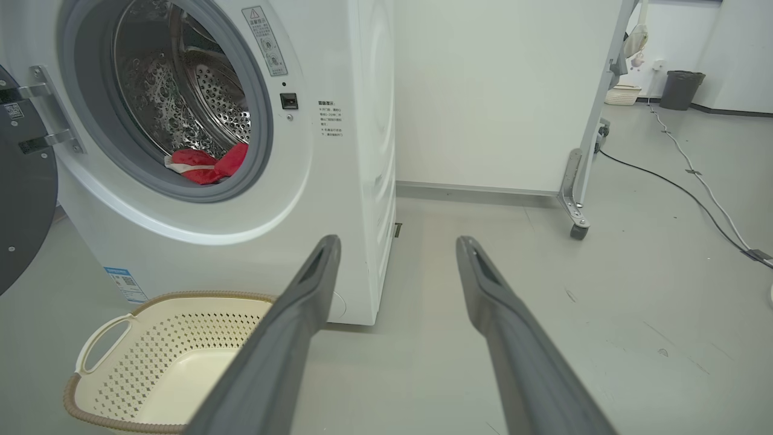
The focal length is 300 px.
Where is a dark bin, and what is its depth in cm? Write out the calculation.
Location: (682, 89)
Edges: (665, 85), (695, 93)
Span in the image = √((695 − 665)² + (93 − 85)²) = 31 px
Physical span ≈ 24.3 cm
Distance from the camera = focal length × physical span ÷ span in the image = 300 × 24.3 ÷ 31 = 235.2 cm
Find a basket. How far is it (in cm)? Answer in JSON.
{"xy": [121, 362], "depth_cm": 44.5}
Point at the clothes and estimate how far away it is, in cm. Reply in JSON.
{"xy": [203, 166], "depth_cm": 52.2}
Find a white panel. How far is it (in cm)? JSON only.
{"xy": [495, 90], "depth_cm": 82.7}
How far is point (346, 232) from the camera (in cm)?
46.2
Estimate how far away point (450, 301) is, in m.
0.667
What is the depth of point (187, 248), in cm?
51.8
